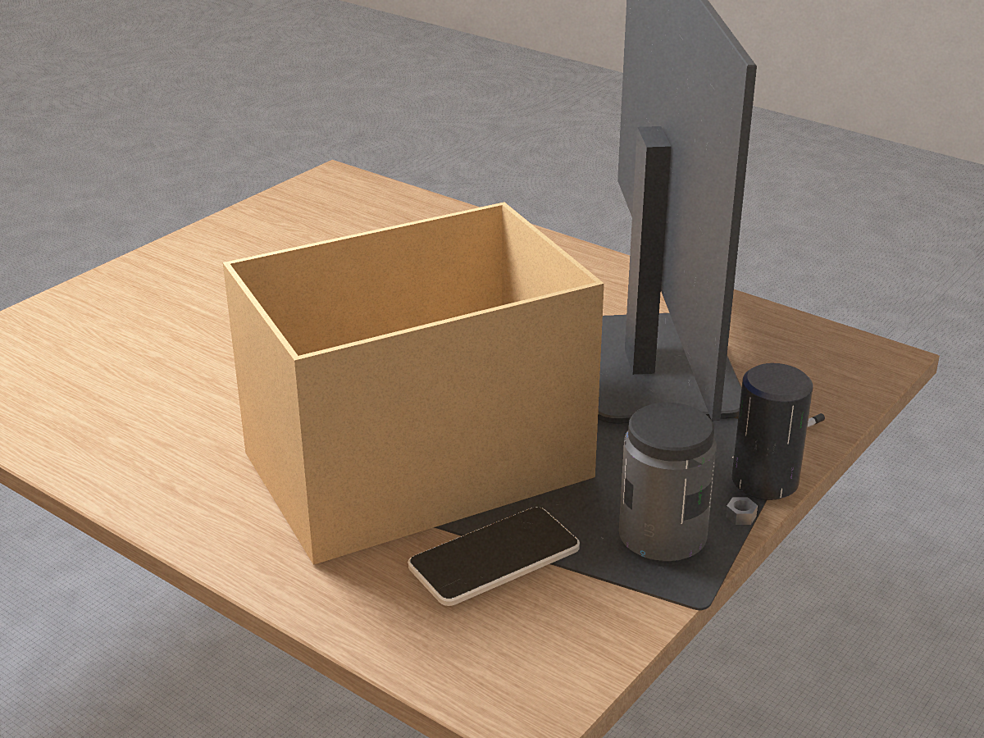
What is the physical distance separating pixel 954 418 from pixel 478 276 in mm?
1661

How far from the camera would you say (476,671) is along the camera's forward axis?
3.706ft

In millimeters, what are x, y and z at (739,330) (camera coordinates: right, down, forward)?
(295, -45, 1612)

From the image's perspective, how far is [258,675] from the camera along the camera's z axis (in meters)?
2.142

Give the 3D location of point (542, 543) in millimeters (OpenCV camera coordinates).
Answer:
(47, 162, 1255)

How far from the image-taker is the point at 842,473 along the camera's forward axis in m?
1.404

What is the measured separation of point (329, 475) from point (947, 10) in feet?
10.217

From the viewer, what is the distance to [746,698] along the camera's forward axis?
2097 millimetres

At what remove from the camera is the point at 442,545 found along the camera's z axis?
125.3 centimetres

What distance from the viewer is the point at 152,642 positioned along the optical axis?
7.238ft

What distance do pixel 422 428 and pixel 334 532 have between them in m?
0.126

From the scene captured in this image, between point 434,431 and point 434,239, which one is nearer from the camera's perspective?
point 434,431

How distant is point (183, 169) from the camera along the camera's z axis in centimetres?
385.8

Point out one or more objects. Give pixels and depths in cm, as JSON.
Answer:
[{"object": "monitor", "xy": [679, 210], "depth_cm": 134.5}, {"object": "nut", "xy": [741, 511], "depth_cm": 128.7}]

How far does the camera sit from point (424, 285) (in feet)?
4.565

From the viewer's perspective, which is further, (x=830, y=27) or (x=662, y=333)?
(x=830, y=27)

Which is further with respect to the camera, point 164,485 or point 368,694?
point 164,485

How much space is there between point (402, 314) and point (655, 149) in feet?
1.010
